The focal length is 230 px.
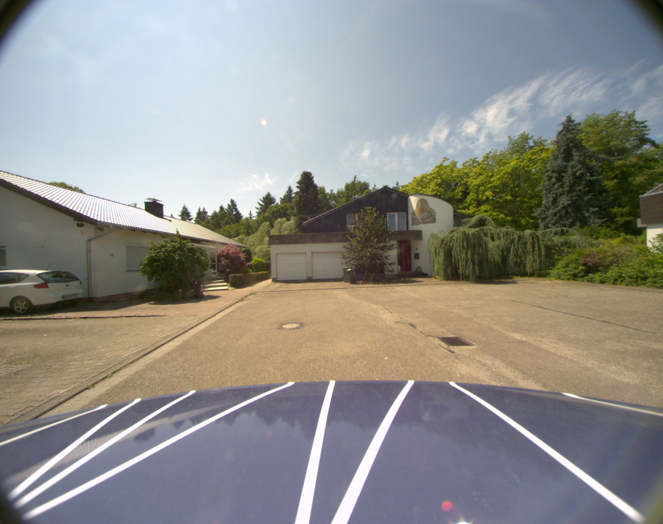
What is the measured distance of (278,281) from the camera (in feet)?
58.8

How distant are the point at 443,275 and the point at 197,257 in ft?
46.0

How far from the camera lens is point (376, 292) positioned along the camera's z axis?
12196 millimetres

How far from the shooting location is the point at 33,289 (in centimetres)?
817

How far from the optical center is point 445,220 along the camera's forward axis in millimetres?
17693

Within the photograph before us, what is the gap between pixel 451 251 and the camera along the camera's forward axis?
1461cm

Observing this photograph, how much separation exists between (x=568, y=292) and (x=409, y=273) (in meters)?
9.13

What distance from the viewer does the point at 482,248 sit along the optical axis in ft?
42.9

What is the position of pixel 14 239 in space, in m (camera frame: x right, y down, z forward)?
(-14.20, -1.12, 10.37)

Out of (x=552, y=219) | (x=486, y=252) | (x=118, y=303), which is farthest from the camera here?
(x=552, y=219)

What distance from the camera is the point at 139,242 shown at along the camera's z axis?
12.8 meters

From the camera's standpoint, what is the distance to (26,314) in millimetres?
8142

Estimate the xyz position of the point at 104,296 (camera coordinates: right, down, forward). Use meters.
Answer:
(-10.59, 1.47, 10.80)

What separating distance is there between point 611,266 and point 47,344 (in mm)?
20397

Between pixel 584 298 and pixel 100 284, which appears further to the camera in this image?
pixel 100 284

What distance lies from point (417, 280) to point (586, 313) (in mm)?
9567

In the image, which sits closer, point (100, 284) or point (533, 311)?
point (533, 311)

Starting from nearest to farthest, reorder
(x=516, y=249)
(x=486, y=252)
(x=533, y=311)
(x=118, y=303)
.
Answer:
(x=533, y=311)
(x=118, y=303)
(x=486, y=252)
(x=516, y=249)

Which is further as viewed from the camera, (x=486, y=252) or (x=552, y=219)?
(x=552, y=219)

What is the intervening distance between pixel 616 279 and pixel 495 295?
5579 mm

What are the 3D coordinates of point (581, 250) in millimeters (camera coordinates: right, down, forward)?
(14089, -821, 13196)

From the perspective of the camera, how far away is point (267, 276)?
89.3 ft

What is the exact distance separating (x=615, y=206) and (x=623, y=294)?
1363 inches
